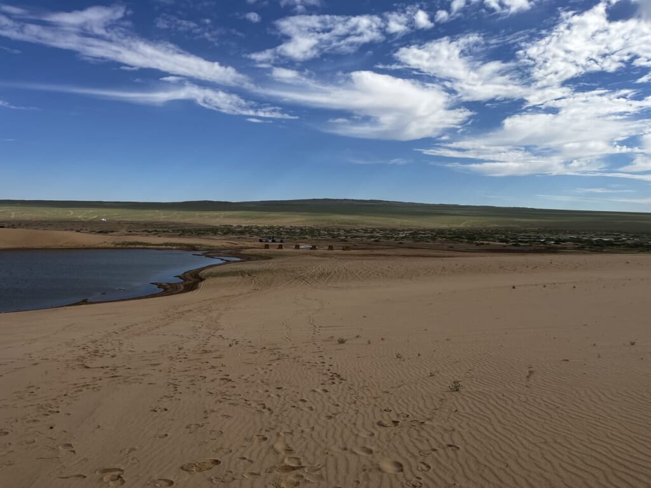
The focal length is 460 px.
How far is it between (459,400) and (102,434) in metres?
5.08

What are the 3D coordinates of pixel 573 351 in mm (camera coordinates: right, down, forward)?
(5213, 2269, 9773)

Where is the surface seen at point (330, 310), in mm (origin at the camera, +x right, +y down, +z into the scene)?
(199, 2442, 17062)

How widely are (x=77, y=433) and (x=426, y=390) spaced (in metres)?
5.16

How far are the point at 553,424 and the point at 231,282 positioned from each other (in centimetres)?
2234

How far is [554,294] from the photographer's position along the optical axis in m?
18.9

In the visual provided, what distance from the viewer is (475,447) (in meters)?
5.47

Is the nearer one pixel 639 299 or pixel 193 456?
pixel 193 456

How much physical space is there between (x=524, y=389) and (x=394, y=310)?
941 centimetres

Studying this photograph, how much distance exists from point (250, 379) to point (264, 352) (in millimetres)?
2133

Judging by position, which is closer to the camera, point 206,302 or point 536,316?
point 536,316

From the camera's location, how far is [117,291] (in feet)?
78.9

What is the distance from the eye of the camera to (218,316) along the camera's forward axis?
640 inches

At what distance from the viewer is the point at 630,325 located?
1232 cm

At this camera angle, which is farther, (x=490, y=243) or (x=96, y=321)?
(x=490, y=243)

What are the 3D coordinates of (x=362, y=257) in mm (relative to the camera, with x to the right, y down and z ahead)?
(2913, 1039, 37000)

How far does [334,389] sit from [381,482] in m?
3.03

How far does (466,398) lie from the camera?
7113 mm

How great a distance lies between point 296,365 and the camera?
9.47 metres

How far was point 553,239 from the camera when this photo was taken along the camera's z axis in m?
61.2

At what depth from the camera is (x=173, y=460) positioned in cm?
537

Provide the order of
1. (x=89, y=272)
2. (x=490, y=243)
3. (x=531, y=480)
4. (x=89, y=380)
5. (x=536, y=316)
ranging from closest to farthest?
(x=531, y=480) → (x=89, y=380) → (x=536, y=316) → (x=89, y=272) → (x=490, y=243)

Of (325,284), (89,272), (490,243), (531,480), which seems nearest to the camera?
(531,480)
